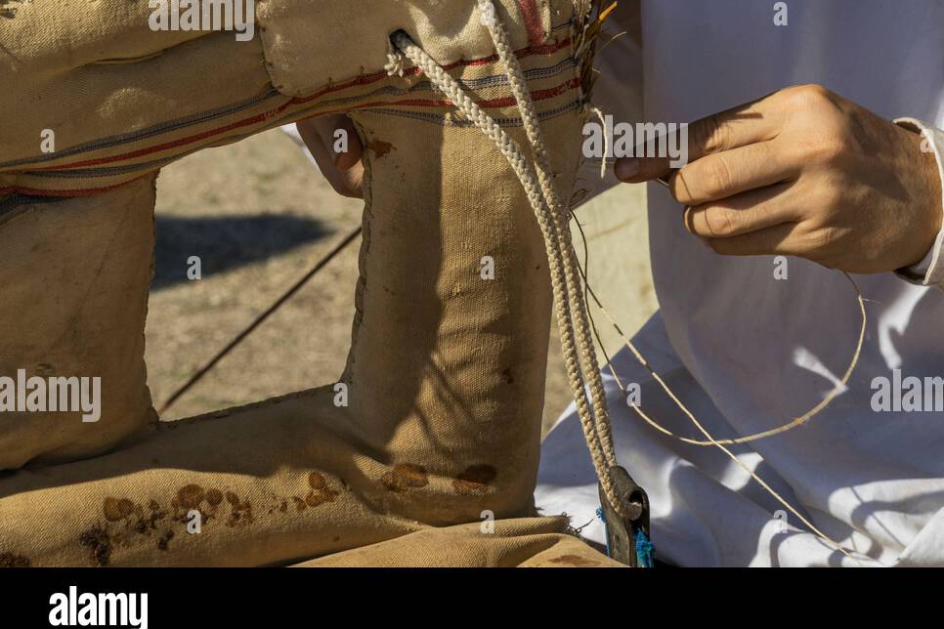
**What distance is there between the white braided rope at [550, 190] and the thin thread at [699, 423]? Round it.**
30 cm.

**Between the white braided rope at [550, 190] and the thin thread at [699, 423], which is nearer the lens?**
The white braided rope.

